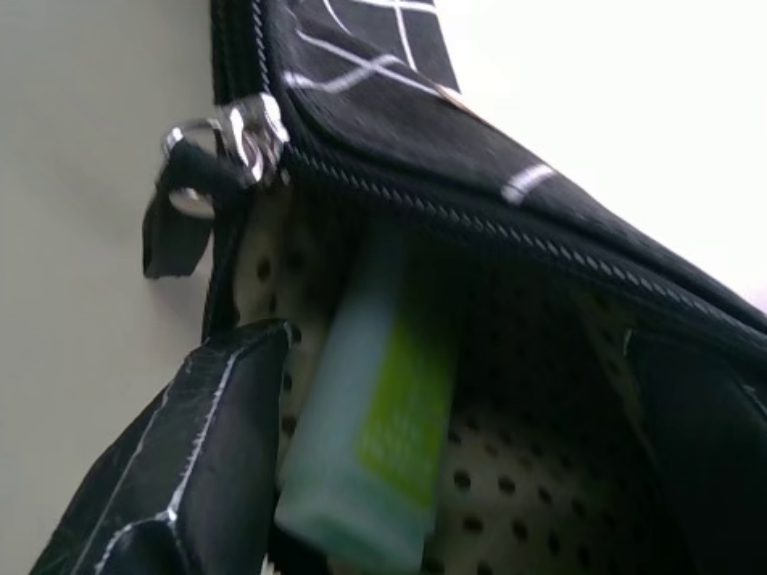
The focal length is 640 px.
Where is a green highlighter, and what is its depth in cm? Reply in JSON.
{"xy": [364, 453], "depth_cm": 8.9}
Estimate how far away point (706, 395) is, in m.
0.077
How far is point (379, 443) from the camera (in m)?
0.091
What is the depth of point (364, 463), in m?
0.089
